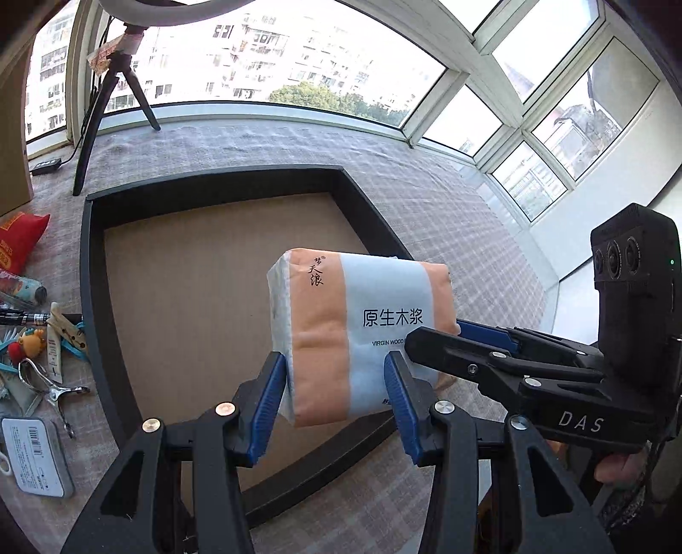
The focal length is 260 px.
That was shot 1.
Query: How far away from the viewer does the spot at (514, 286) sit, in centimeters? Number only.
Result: 58.1
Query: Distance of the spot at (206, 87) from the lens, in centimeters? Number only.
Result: 34.2
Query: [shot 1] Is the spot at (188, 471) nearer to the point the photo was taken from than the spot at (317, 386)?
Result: Nope
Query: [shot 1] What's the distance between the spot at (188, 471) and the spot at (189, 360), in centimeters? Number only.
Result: 9.6
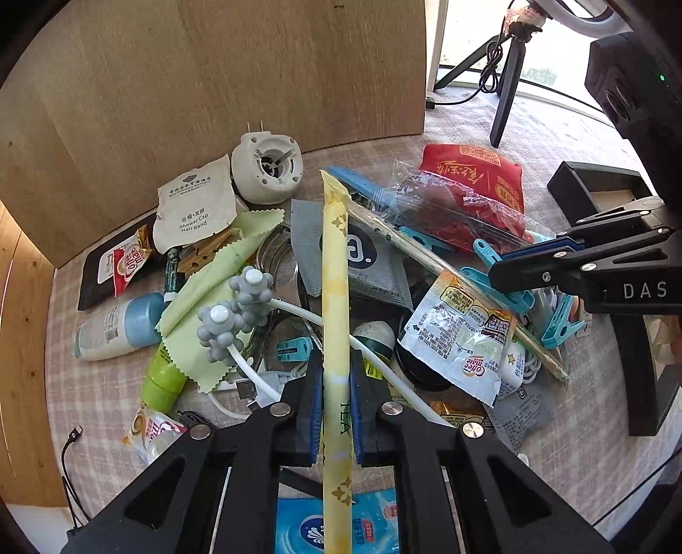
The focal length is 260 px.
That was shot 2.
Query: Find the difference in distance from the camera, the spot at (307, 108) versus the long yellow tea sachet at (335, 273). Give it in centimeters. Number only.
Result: 8.1
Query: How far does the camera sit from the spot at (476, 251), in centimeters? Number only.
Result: 14.4
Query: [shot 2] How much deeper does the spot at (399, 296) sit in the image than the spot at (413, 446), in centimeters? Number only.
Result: 9.0
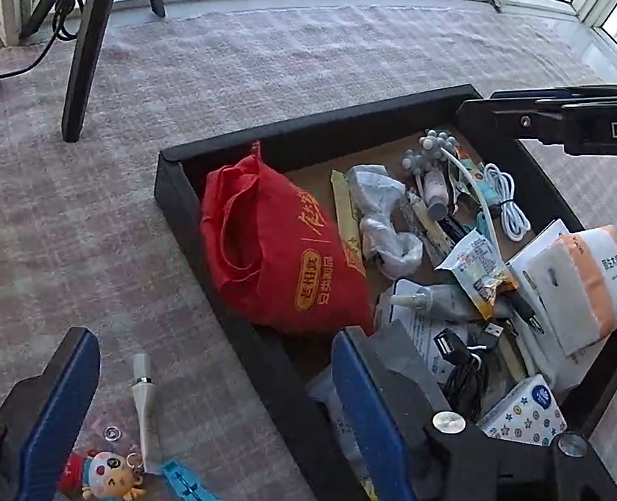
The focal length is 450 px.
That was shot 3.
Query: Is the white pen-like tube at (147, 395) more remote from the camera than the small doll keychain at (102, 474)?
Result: Yep
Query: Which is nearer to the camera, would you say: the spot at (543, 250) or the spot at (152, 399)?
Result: spot at (152, 399)
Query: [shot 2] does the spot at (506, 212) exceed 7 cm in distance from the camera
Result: Yep
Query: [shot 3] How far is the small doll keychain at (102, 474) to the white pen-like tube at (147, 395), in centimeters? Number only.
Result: 4.9
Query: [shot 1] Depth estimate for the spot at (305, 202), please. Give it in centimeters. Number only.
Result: 36.0
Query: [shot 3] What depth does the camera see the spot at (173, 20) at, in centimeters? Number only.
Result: 40.3
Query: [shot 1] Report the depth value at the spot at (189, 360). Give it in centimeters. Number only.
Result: 19.3
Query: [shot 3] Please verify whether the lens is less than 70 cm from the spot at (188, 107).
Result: Yep
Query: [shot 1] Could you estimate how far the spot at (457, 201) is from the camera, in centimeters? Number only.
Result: 67.3
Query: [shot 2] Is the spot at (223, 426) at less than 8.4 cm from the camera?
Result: Nope
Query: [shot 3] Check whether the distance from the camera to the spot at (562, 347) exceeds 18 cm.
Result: Yep
